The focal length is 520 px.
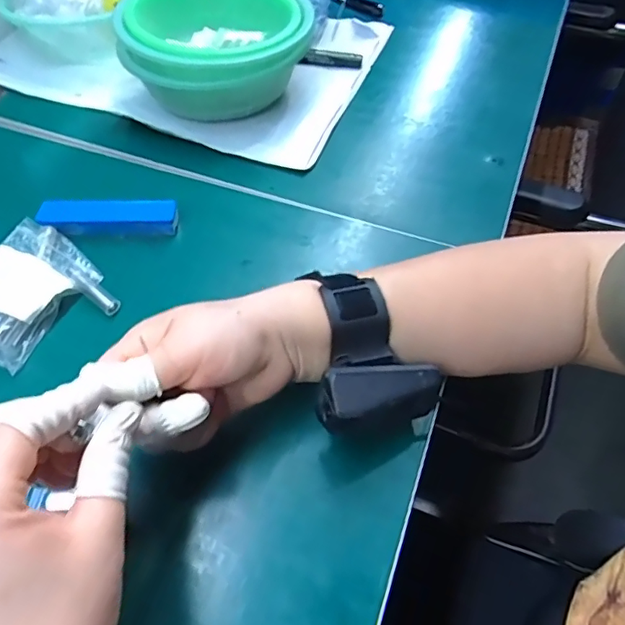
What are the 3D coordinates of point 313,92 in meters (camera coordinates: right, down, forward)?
(-0.001, -0.234, 0.546)

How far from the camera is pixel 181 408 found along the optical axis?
0.838 feet

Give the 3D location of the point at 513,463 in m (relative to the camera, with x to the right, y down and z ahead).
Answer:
(0.408, 0.308, 1.114)

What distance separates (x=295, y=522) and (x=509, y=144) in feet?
1.31

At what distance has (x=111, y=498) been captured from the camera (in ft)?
0.68

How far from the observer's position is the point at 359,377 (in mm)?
287

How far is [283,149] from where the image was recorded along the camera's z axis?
0.49 metres

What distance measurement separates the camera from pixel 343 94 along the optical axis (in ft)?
1.80

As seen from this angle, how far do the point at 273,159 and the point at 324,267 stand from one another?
5.81 inches

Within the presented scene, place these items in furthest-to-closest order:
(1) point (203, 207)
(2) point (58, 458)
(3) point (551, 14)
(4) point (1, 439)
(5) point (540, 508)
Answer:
(5) point (540, 508)
(3) point (551, 14)
(1) point (203, 207)
(2) point (58, 458)
(4) point (1, 439)

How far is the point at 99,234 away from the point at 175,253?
0.06m

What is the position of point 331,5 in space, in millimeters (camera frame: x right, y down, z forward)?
(23, -404, 672)

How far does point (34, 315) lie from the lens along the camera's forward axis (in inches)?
13.78

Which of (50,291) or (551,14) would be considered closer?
(50,291)

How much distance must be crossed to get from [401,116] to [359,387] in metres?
0.35

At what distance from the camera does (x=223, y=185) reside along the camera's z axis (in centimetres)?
46.2

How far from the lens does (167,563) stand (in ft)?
0.97

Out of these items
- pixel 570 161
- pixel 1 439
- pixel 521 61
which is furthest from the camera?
pixel 570 161

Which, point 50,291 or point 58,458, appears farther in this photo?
point 50,291

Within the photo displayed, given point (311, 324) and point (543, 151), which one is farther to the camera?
point (543, 151)

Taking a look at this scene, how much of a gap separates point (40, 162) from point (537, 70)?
54.7 cm

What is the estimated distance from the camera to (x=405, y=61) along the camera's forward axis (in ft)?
1.94

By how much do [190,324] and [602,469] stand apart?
3.511 ft
